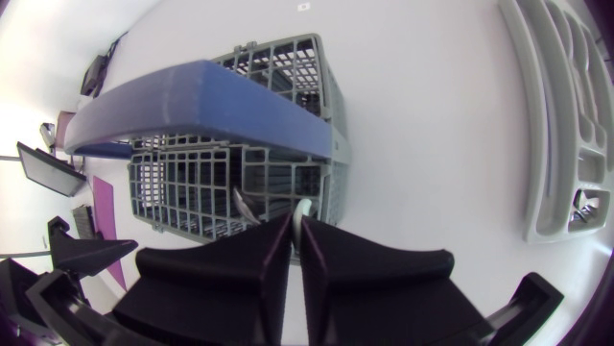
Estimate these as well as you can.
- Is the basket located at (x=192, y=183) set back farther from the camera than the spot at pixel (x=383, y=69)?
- nope
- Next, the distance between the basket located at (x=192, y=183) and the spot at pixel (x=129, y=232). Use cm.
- Estimated: 44.6 centimetres.
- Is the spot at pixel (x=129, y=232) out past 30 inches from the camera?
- nope
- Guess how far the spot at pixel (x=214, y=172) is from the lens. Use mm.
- 148 millimetres, roughly.
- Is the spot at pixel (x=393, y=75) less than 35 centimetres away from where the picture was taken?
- yep
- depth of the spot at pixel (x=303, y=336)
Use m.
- About 0.238 metres from the camera.
